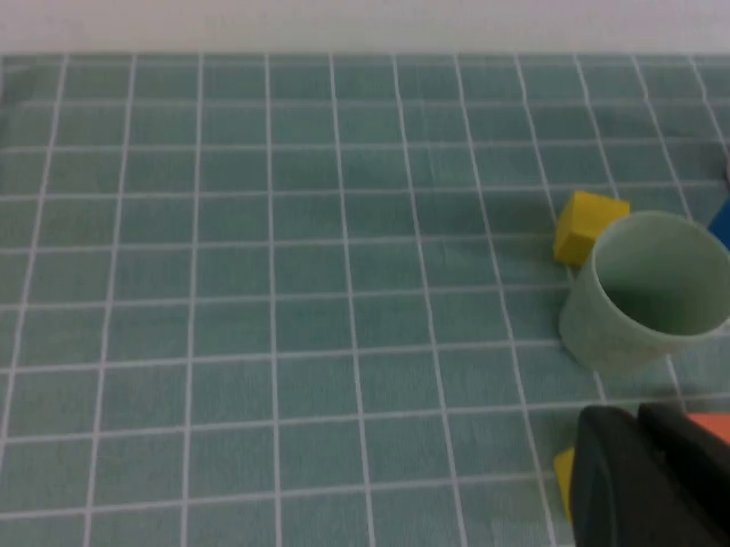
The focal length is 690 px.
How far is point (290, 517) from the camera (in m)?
0.37
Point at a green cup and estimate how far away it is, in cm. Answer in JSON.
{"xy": [650, 295], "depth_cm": 43.0}
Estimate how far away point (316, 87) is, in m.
0.53
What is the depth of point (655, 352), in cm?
36.7
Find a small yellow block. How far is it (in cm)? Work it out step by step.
Location: (589, 213)
Endpoints: (553, 255), (607, 197)
Apparent span = √((607 − 553)² + (255 − 197)²) = 79 px
Actual span ≈ 5.0 cm
Distance = focal length × actual span ÷ apparent span = 690 × 5.0 ÷ 79 = 43.7 cm
